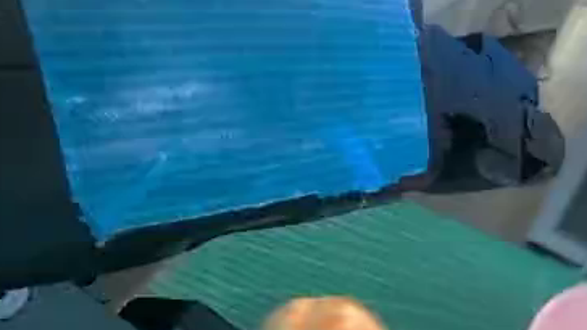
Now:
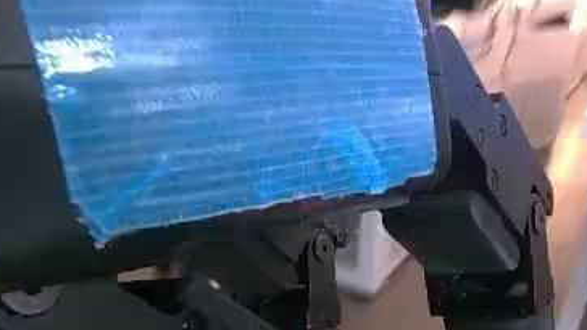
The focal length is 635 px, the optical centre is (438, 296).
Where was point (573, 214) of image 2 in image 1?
[571, 106]
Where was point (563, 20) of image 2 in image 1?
out of view
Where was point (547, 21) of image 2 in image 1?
out of view
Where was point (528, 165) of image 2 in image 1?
moved
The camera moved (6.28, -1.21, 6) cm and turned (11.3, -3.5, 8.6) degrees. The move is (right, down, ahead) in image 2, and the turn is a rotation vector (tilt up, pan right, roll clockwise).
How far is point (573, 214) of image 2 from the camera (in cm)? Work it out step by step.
Same point in image 1: (571, 106)
Lens distortion: small
Without the rotation = (571, 106) rotated by (-11.3, 3.5, -8.6) degrees = (586, 215)
Disparity in x = 586 - 573 = 13 px
Pixels from centre = 586 - 438 = 148 px
Depth = (focal length × move right - pixels from centre × move ahead) / disparity = (635 × 6.28 - 148 × 6) / 13 = (3987.8 - 888) / 13 = 3099.8 / 13 = 238.4 cm
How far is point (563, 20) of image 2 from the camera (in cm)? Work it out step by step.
Same point in image 1: out of view, so can't triangulate
Estimated depth ≈ 268.3 cm
